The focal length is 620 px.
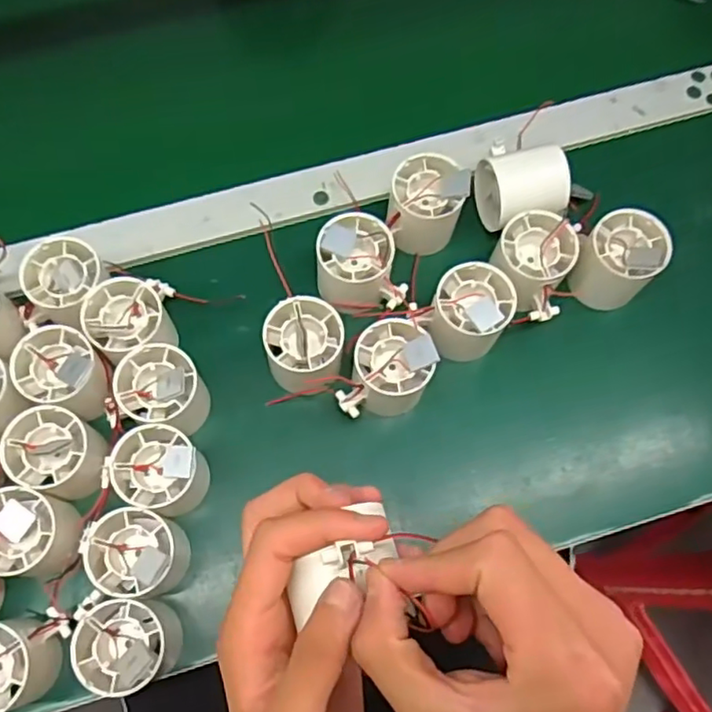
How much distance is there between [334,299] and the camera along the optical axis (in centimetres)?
47.6

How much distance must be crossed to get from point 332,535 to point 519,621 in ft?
0.267

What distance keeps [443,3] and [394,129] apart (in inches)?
7.23

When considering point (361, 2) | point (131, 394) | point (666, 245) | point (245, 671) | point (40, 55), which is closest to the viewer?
point (245, 671)

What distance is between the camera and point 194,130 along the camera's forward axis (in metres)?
1.066

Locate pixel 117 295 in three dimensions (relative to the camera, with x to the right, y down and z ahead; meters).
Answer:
(-0.164, -0.040, 0.428)

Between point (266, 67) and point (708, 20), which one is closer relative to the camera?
point (708, 20)

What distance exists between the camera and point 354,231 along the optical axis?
17.80 inches

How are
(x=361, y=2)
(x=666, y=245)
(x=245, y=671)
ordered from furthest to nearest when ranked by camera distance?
(x=361, y=2)
(x=666, y=245)
(x=245, y=671)

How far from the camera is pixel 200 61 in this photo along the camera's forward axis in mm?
1039

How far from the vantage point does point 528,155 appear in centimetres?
47.9

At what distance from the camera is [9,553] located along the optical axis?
0.364 meters

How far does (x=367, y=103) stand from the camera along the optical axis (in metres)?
1.081

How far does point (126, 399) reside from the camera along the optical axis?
0.402 m

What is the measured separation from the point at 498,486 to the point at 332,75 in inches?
33.38

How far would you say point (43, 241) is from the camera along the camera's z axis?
44.3cm

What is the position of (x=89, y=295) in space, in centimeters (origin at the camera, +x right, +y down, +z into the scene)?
(-18.2, -4.0, 42.4)

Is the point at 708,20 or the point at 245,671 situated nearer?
the point at 245,671

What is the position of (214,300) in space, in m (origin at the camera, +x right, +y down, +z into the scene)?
(-0.105, -0.039, 0.464)

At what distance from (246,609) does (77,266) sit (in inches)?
11.58

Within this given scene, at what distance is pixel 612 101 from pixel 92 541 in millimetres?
531

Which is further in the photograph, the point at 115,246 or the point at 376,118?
the point at 376,118

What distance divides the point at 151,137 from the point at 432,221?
2.416 ft
